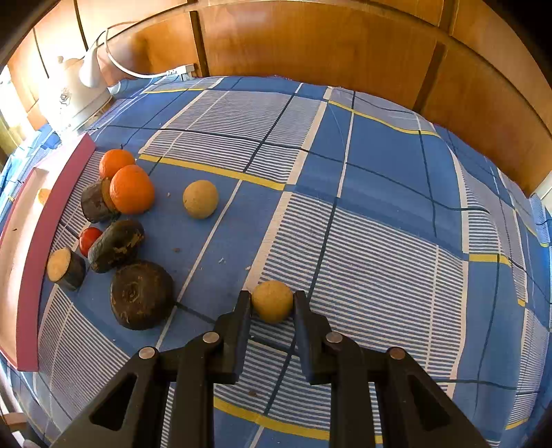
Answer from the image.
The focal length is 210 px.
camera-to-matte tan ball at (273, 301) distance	4.3 inches
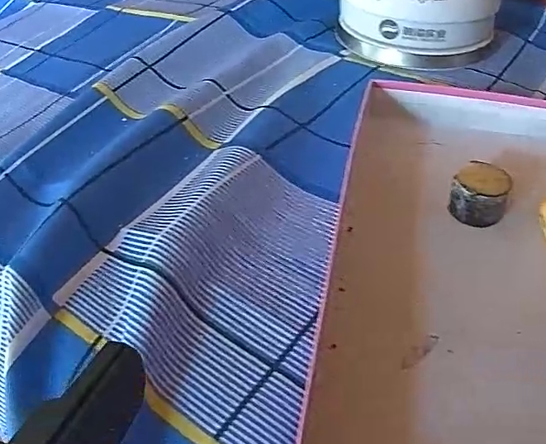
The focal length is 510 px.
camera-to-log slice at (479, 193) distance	10.1 inches
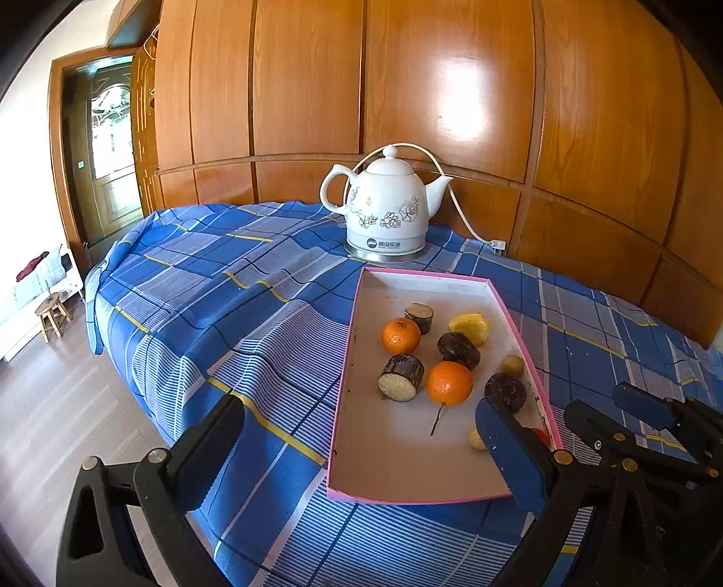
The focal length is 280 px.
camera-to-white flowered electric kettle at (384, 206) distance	16.6 inches
